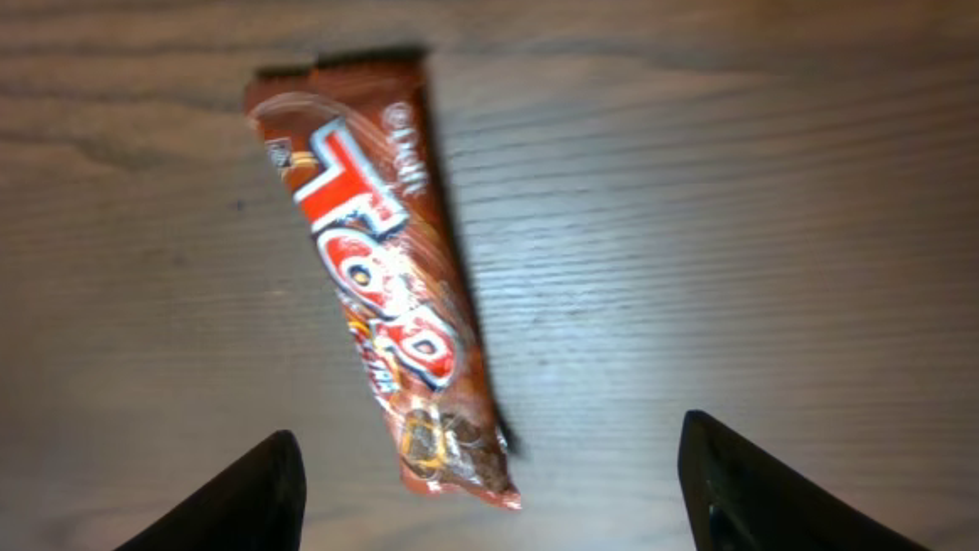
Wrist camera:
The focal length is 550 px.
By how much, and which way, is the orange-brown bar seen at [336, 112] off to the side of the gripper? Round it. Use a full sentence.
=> With respect to the gripper tips, the lateral displacement of the orange-brown bar is 4cm left.
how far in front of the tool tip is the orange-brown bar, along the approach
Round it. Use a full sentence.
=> The along-axis distance from the fingertips to the orange-brown bar works out to 8cm.
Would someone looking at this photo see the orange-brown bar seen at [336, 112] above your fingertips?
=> Yes.
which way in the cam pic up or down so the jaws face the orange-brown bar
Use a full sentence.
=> To point right at the orange-brown bar, the image-frame shift for the gripper is up.
